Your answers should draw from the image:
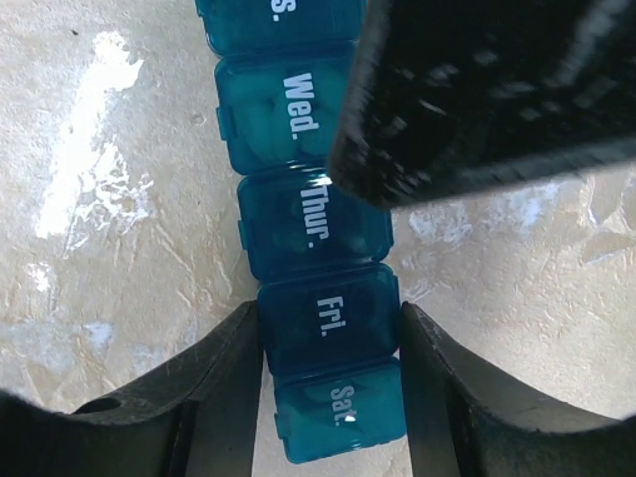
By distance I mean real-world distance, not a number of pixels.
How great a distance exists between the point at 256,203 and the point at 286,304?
0.028 metres

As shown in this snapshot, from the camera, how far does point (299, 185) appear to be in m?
0.127

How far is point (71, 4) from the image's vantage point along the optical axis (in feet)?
0.433

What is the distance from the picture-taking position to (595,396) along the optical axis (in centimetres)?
18.6

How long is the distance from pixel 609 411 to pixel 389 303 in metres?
0.120

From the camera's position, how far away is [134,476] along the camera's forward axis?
55mm

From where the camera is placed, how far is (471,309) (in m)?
0.169

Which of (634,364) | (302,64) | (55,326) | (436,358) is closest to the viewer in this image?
(436,358)

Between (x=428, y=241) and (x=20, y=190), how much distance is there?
4.80 inches

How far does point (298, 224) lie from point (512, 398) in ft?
0.229

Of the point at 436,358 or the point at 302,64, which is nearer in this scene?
the point at 436,358

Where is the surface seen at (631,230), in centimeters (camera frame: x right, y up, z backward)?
(11.3, 0.3, -17.2)

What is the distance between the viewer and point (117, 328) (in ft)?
0.499

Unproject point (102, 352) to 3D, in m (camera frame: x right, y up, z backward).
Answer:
(-0.067, -0.035, -0.153)

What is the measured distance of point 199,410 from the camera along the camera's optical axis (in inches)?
2.86

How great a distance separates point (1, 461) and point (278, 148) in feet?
0.323

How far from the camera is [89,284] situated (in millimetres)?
148

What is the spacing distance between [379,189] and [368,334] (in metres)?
0.072

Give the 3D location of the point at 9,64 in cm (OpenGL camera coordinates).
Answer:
(-8.1, 4.6, -13.3)

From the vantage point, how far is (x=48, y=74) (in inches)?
5.30

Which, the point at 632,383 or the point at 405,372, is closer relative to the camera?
the point at 405,372

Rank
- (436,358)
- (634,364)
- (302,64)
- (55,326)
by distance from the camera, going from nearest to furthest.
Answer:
(436,358) < (302,64) < (55,326) < (634,364)

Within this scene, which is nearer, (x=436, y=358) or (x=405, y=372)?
(x=436, y=358)
